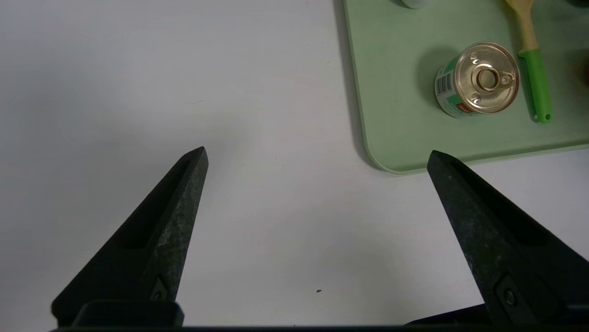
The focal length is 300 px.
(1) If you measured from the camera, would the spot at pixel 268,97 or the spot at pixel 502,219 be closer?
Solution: spot at pixel 502,219
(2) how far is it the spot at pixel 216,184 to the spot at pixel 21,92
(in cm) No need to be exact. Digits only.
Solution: 18
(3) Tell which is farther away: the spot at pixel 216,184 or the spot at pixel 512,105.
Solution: spot at pixel 512,105
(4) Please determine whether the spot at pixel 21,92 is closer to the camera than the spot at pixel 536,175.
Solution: Yep.
